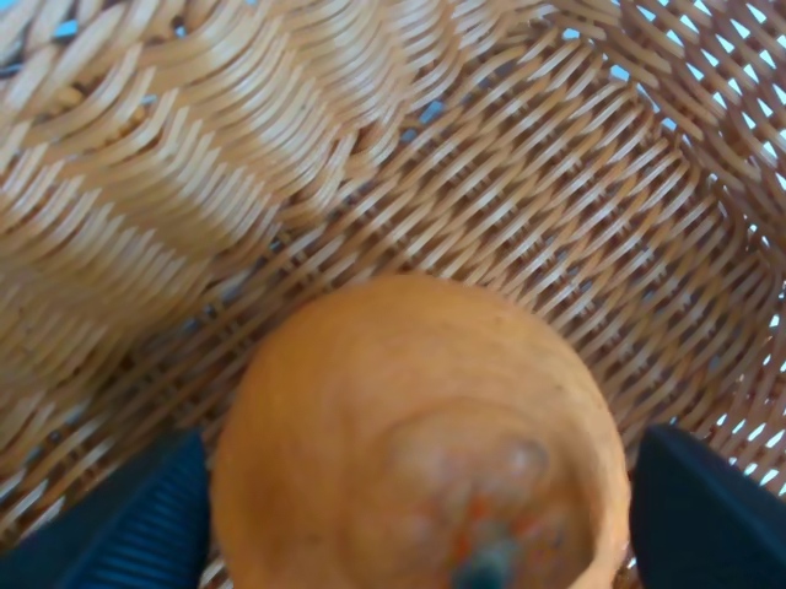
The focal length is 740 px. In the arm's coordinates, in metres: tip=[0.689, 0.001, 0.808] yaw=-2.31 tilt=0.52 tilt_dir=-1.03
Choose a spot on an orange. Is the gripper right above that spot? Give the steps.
Orange: pixel (418, 430)
Spot straight below the gripper: (420, 480)
Gap right in the picture ≈ -0.003 m
Gap up in the picture ≈ 0.009 m
Picture right, in the arm's axes = (cos(yaw), sin(yaw)) = (cos(-2.31), sin(-2.31)) = (-0.674, -0.739)
Picture up, in the arm's axes = (-sin(yaw), cos(yaw)) = (0.739, -0.674)
Move = gap right * picture right + gap up * picture up = -0.003 * (-0.674, -0.739) + 0.009 * (0.739, -0.674) = (0.009, -0.004) m
Target = tip + move = (0.689, 0.001) + (0.009, -0.004) = (0.698, -0.003) m
Length of the move = sqrt(0.009^2 + (-0.004)^2) = 0.010 m
Lined up (within 0.02 m)? 0.010 < 0.02, so yes
